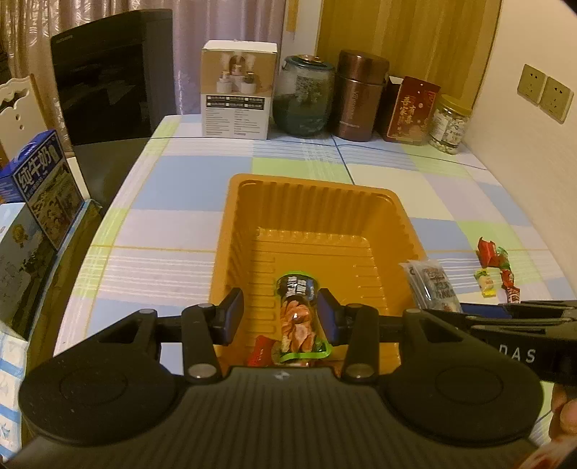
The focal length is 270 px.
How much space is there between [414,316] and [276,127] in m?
0.540

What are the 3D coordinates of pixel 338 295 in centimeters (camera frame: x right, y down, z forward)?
(6.4, 7.4, 28.5)

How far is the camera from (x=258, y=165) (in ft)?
1.472

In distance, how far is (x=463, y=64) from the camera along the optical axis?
1.645 feet

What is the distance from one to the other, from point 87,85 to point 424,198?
862 mm

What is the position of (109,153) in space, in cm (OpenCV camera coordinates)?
(-52.5, -23.0, 68.6)

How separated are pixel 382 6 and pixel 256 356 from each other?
0.681 m

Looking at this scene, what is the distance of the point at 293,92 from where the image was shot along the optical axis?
18.87 inches

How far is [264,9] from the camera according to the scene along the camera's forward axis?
3.264 feet

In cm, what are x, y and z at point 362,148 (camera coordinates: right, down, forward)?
(17.5, -17.1, 54.1)

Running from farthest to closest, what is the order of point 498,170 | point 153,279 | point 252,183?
point 498,170, point 252,183, point 153,279

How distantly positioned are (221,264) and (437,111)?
0.652 meters

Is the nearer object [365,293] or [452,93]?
[365,293]

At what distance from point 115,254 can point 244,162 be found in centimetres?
26.1

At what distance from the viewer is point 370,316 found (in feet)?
0.299

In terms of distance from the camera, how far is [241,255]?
27.1 centimetres

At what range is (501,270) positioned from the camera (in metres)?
0.316

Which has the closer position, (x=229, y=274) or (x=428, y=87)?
(x=229, y=274)

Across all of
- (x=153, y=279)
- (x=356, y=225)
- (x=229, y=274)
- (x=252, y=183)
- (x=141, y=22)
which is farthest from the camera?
(x=141, y=22)

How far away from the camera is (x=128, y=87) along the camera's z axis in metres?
0.555

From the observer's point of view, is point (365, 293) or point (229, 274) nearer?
point (229, 274)

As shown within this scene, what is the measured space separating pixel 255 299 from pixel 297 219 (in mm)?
117

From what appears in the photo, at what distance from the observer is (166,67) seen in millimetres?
680
